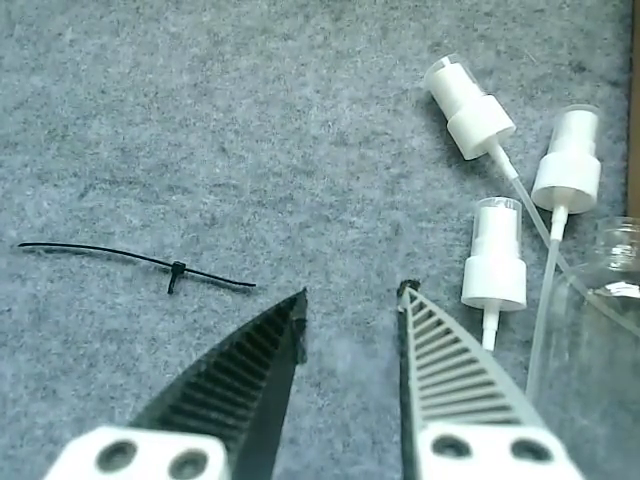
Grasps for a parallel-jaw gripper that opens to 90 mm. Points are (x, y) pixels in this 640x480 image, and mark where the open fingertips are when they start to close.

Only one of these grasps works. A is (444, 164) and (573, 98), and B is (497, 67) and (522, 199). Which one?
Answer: A

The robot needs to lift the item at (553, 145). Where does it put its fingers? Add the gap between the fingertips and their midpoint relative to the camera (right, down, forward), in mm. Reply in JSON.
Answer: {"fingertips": [[429, 158], [606, 113]], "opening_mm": 77, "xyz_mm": [84, -44, 192]}

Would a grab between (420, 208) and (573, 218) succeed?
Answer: No

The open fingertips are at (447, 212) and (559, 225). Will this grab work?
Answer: No

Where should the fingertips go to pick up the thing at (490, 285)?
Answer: [[432, 263], [547, 280]]

